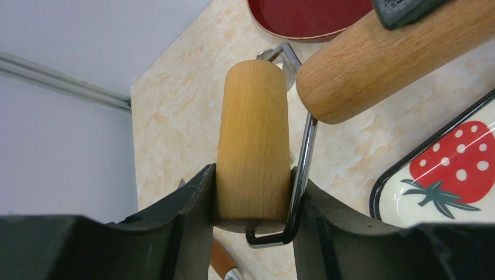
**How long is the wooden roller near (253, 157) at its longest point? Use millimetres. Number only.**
90

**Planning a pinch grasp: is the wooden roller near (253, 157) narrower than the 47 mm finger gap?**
yes

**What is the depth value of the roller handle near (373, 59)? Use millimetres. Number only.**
78

